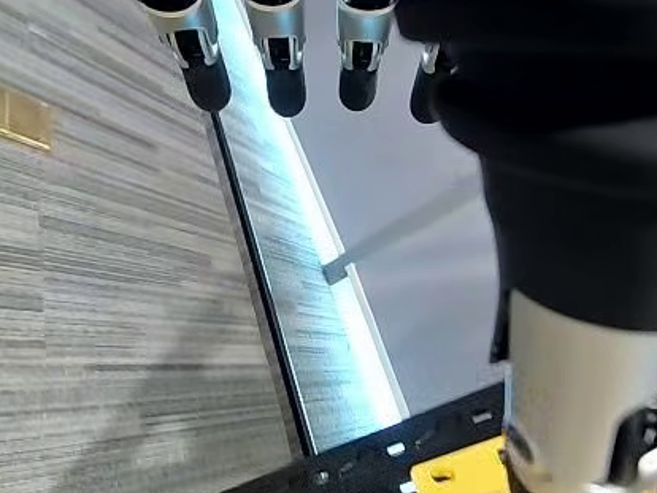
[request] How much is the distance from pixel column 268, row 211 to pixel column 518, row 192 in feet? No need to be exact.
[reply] 4 ft
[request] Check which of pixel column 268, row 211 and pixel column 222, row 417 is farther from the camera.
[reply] pixel column 268, row 211
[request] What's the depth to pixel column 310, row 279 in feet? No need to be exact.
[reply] 4 ft
